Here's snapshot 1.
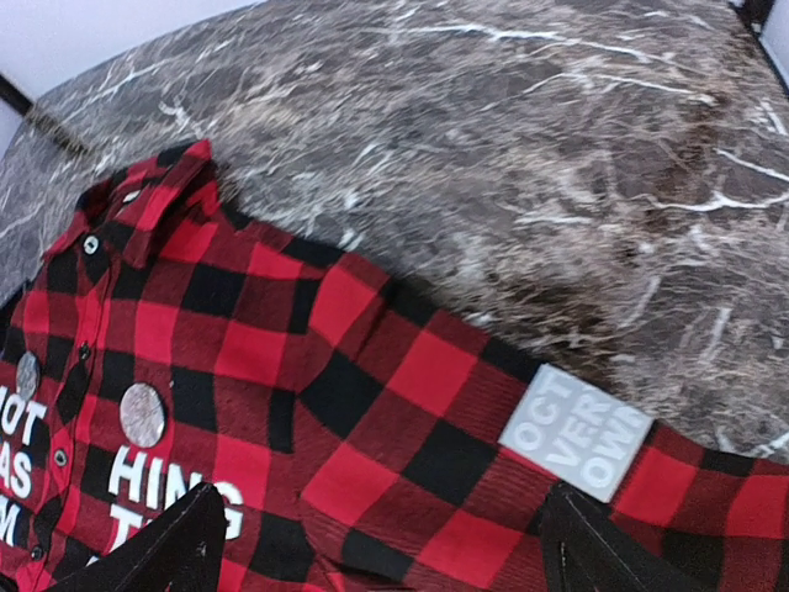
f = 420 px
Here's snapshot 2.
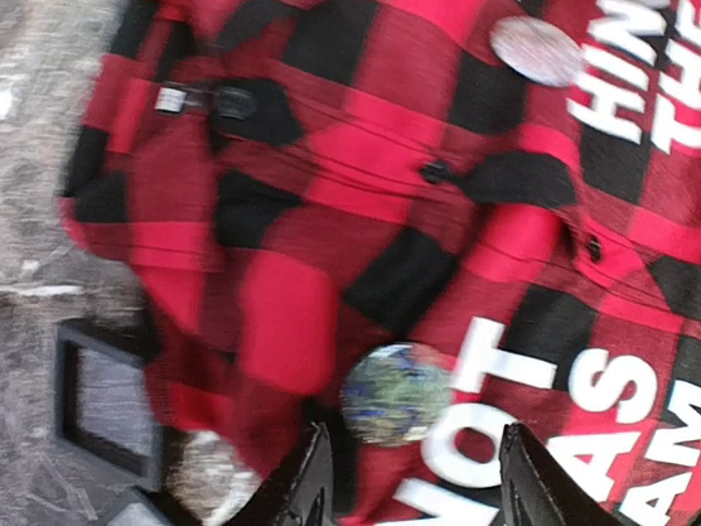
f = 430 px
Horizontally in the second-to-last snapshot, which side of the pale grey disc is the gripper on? right
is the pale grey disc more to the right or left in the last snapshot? right
